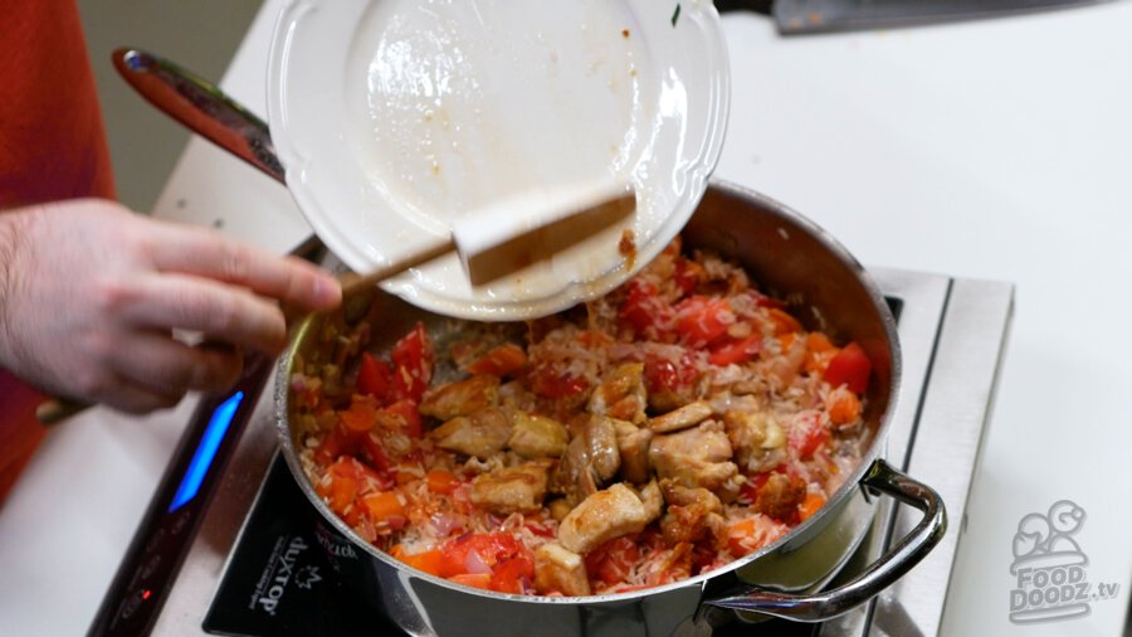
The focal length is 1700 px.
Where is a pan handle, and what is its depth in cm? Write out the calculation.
Pixel: (867, 578)
Endpoints: (713, 606), (942, 500)
Apparent span = √((942 − 713)² + (606 − 500)²) = 252 px
Actual span ≈ 11.3 cm
Distance = focal length × actual span ÷ apparent span = 1700 × 11.3 ÷ 252 = 76.2 cm
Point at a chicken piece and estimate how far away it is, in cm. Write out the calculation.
Pixel: (604, 519)
Endpoints: (559, 539), (643, 501)
Apparent span = √((643 − 559)² + (539 − 501)²) = 92 px
Actual span ≈ 4.5 cm
Distance = focal length × actual span ÷ apparent span = 1700 × 4.5 ÷ 92 = 83.2 cm
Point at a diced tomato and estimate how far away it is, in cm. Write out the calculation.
Pixel: (481, 548)
Endpoints: (444, 558), (518, 543)
Apparent span = √((518 − 444)² + (558 − 543)²) = 76 px
Actual span ≈ 3.8 cm
Distance = focal length × actual span ÷ apparent span = 1700 × 3.8 ÷ 76 = 85.0 cm
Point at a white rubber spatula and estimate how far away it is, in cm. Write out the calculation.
Pixel: (517, 231)
Endpoints: (344, 286), (635, 193)
Apparent span = √((635 − 344)² + (286 − 193)²) = 305 px
Actual span ≈ 13.8 cm
Distance = focal length × actual span ÷ apparent span = 1700 × 13.8 ÷ 305 = 76.9 cm
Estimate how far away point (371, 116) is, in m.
0.86
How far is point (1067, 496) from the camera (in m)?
0.90
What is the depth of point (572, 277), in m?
0.84
